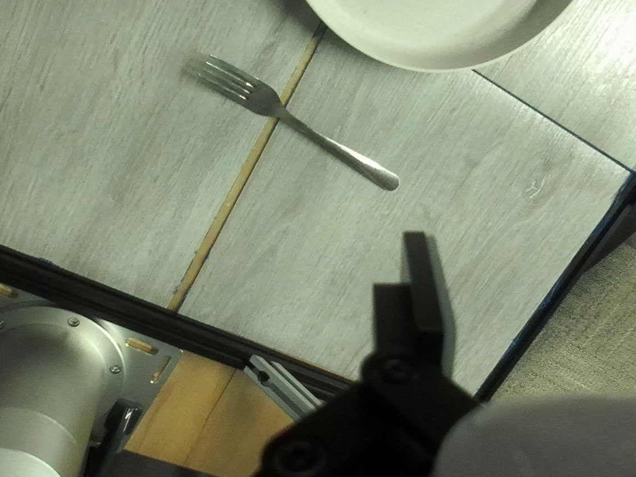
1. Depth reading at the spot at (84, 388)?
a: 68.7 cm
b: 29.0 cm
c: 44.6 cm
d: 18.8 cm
c
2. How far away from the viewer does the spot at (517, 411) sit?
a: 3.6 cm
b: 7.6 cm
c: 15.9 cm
b
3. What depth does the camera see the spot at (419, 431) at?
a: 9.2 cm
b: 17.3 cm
a
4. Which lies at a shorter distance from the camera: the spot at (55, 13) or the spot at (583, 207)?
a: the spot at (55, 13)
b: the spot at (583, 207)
a
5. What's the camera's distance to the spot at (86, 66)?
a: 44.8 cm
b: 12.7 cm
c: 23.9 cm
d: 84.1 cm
a
